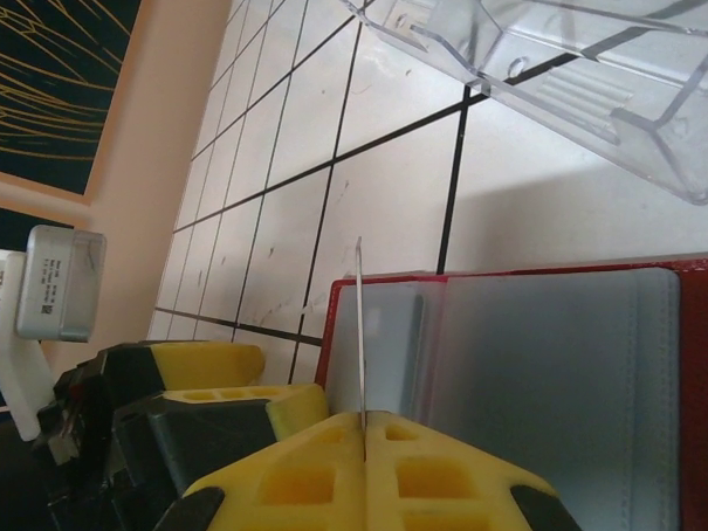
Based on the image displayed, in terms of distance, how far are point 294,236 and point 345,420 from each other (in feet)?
0.67

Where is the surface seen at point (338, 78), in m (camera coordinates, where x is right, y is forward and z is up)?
(-0.009, 0.283, 0.114)

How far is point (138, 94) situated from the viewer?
2.133 ft

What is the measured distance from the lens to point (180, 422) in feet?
0.47

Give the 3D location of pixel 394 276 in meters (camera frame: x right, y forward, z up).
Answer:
(0.017, 0.189, -0.005)

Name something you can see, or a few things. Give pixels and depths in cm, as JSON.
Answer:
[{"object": "card holder", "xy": [706, 428], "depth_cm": 8.9}]

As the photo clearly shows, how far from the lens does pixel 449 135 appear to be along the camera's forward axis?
0.595ft

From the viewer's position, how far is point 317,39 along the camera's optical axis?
1.086ft

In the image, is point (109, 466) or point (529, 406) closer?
point (529, 406)

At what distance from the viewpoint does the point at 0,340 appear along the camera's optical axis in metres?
0.16

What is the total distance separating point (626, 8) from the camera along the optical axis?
129mm

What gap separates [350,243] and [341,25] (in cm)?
16.5

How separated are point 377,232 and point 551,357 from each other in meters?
0.10

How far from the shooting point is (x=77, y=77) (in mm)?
614

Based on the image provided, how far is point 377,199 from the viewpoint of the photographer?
214 mm

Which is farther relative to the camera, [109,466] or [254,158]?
[254,158]

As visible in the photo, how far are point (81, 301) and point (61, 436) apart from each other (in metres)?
0.05

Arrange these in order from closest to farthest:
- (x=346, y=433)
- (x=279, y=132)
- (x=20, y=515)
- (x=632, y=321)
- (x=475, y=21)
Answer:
(x=346, y=433)
(x=632, y=321)
(x=20, y=515)
(x=475, y=21)
(x=279, y=132)
